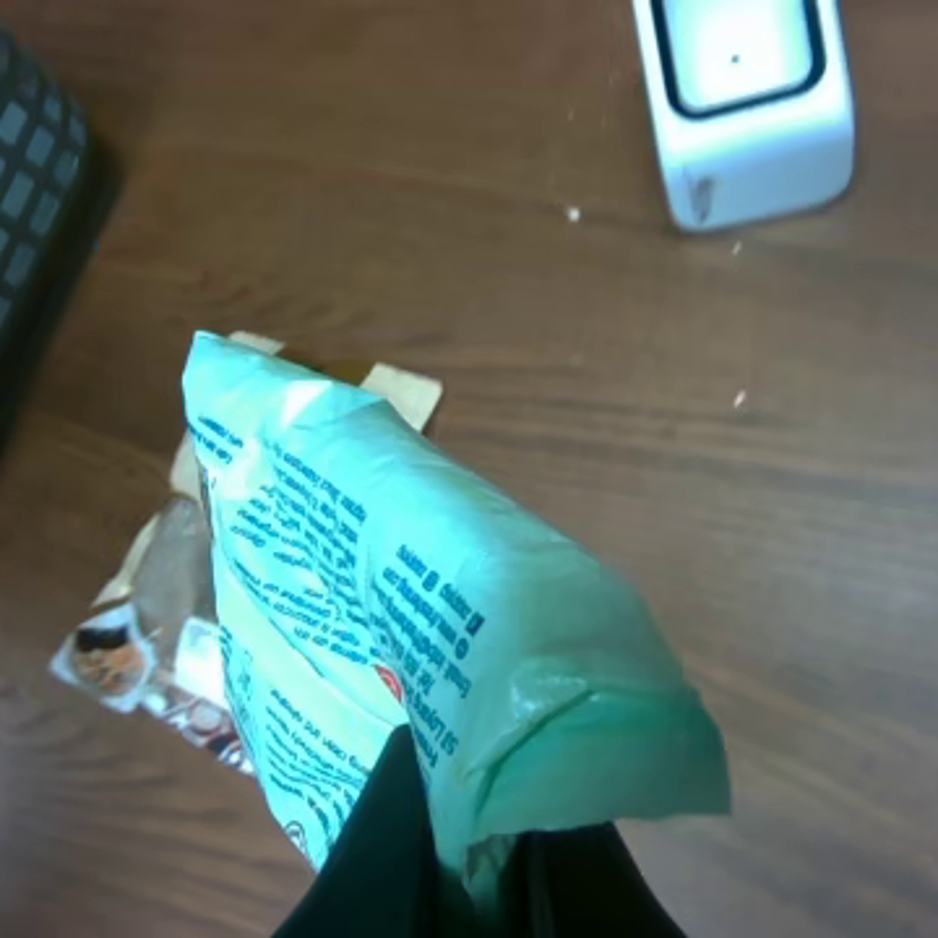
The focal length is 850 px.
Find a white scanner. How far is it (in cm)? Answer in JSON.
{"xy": [743, 56], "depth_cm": 38.6}
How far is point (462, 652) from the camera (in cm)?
8.1
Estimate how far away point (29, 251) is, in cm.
53.1
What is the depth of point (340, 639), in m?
0.11
